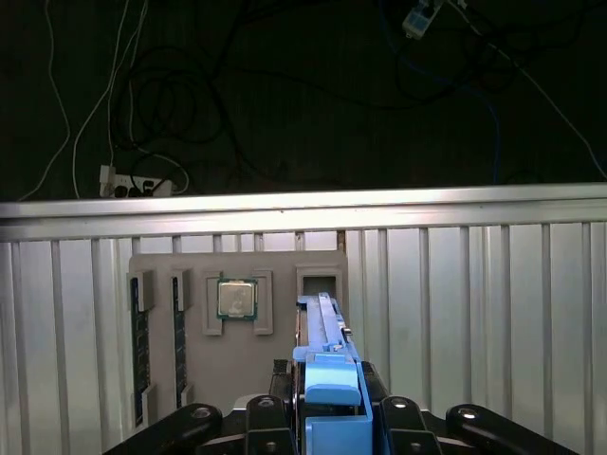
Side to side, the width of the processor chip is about 3.4 centimeters.
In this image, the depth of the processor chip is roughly 34.4 centimeters.
